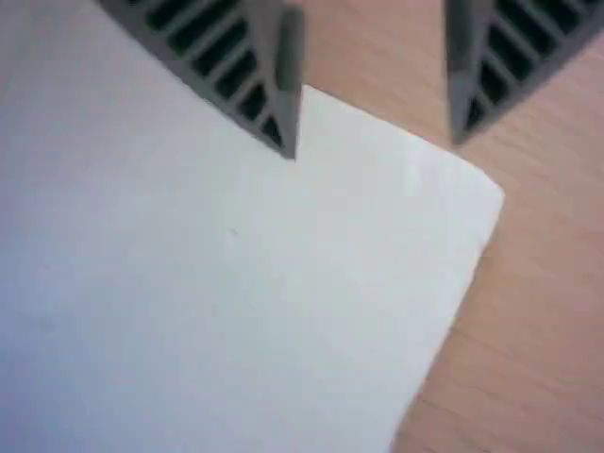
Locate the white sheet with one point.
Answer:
[237,312]

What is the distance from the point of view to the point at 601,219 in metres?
0.220
